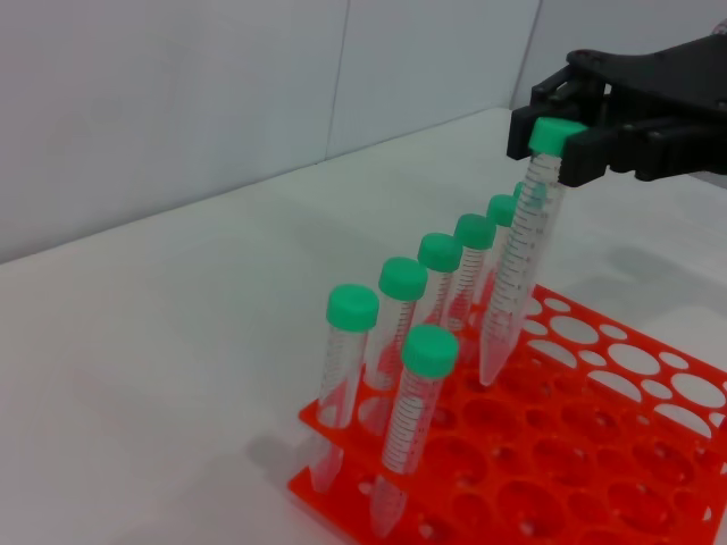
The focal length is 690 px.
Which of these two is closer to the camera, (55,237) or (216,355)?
(216,355)

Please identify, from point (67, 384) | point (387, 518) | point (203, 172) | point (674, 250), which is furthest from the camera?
point (674, 250)

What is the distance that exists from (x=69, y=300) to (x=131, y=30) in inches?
7.28

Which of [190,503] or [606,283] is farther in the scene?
[606,283]

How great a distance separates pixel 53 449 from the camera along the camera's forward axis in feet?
1.12

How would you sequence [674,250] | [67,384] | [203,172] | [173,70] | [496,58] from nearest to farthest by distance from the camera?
1. [67,384]
2. [173,70]
3. [203,172]
4. [674,250]
5. [496,58]

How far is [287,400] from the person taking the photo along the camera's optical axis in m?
0.40

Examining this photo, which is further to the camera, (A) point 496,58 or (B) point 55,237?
(A) point 496,58

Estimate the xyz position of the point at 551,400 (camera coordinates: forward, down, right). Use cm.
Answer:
(35.5, 6.4, 10.0)

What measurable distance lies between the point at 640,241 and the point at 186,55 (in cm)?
44.0

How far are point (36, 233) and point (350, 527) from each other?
0.31 m

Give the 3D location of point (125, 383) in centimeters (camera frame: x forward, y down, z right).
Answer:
(38.7, 6.0, -12.8)

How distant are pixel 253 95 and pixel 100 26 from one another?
0.16m

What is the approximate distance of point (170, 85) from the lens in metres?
0.51

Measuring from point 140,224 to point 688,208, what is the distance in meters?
0.57

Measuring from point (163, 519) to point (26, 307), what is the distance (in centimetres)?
18.3

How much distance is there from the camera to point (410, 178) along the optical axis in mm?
696

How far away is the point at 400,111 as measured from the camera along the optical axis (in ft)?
2.53

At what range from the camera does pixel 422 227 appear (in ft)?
2.00

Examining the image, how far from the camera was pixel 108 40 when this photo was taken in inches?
18.01

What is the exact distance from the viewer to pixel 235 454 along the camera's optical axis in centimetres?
35.7

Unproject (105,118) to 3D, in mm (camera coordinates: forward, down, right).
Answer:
(484, -109, -174)

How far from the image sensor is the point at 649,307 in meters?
0.56
